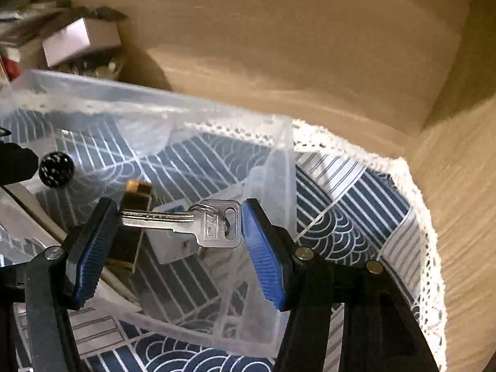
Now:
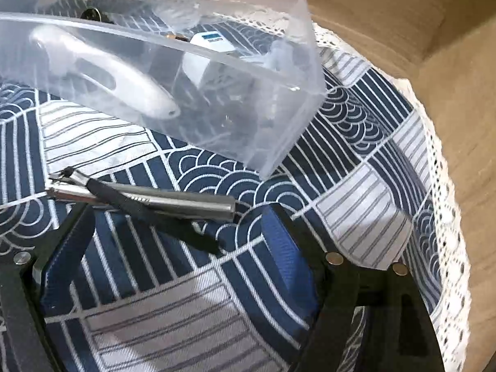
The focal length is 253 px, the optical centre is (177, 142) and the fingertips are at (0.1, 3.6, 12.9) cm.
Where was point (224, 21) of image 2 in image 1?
[197, 134]
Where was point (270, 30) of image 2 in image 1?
[250, 138]
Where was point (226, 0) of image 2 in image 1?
[197, 109]
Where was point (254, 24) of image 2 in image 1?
[232, 133]
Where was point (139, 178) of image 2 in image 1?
[110, 363]
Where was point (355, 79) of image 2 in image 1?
[346, 187]
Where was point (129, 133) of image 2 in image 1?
[97, 319]
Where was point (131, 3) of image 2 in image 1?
[91, 116]
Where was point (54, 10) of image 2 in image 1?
[12, 120]
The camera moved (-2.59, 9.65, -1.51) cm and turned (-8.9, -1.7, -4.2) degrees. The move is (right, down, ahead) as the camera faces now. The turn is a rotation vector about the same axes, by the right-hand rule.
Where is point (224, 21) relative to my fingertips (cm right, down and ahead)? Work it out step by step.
In image 1: (197, 134)
Lens distortion: too large to triangulate
Estimated depth ≈ 26.2 cm
Right of the camera ≈ 5.4 cm
Down from the camera ≈ -13.8 cm
From the fingertips = (right, down, depth) − fingertips = (5.4, -13.8, 26.2) − (0.1, 3.6, 12.9) = (5.3, -17.4, 13.3) cm
Between the fingers? no
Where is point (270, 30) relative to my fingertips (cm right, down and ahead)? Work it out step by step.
In image 1: (250, 138)
Lens distortion: too large to triangulate
Estimated depth ≈ 24.1 cm
Right of the camera ≈ 10.1 cm
Down from the camera ≈ -12.1 cm
From the fingertips = (right, down, depth) − fingertips = (10.1, -12.1, 24.1) − (0.1, 3.6, 12.9) = (10.0, -15.7, 11.2) cm
Between the fingers? no
